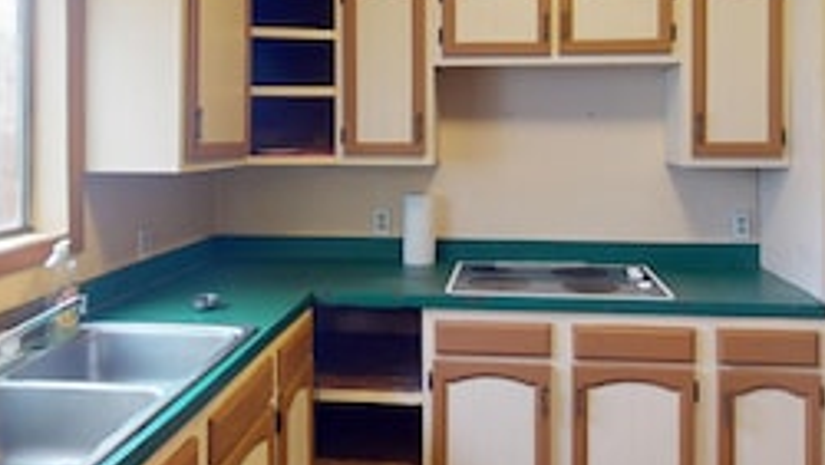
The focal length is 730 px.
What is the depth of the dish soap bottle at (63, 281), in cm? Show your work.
Opposite edges: (61, 237), (68, 336)
Actual size: about 25.7 cm
Apparent size = sqrt((68 - 61)^2 + (336 - 237)^2) = 99 px
Distance = focal length * actual size / apparent size = 730 * 25.7 / 99 = 189.5 cm
